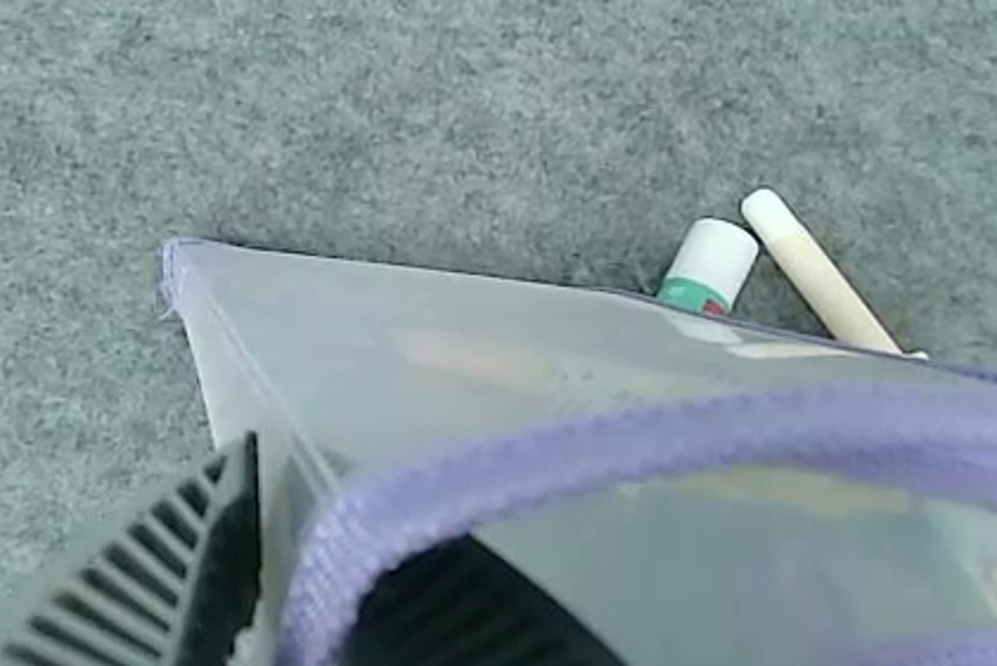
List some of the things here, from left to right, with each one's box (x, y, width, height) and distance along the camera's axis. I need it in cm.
white and green glue stick: [656, 218, 102, 97]; 30.0 cm
beige marker pen: [741, 187, 161, 166]; 30.9 cm

